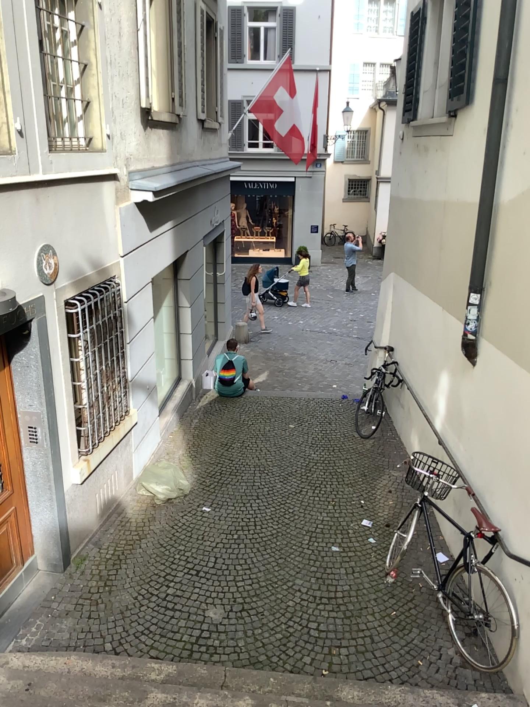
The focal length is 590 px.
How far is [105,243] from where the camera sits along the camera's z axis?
4.95m

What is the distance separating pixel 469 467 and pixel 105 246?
349 centimetres

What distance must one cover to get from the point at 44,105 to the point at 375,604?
4594 millimetres

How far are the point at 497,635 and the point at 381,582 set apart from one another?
1.03 m

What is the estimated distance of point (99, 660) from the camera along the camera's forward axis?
380cm

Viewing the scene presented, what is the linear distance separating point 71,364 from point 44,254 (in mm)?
990

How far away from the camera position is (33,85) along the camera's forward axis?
146 inches

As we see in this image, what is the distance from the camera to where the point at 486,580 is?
13.7ft

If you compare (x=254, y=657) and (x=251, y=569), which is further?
(x=251, y=569)

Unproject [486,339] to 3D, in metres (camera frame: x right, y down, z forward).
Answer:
(1.73, -0.05, 4.57)

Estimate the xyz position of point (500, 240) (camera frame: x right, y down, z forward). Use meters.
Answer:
(1.76, -0.79, 4.38)

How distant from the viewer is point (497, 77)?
13.8ft

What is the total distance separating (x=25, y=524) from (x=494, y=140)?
454 centimetres

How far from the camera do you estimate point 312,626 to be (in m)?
4.25

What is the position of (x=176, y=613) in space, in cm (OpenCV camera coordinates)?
(-65, 200, 438)

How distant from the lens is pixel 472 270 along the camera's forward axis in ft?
15.1

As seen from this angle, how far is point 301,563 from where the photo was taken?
16.4 ft

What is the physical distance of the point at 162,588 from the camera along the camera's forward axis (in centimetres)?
466

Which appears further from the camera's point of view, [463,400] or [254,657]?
[463,400]

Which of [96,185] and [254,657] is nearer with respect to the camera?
[254,657]

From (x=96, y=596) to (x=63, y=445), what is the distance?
3.98ft
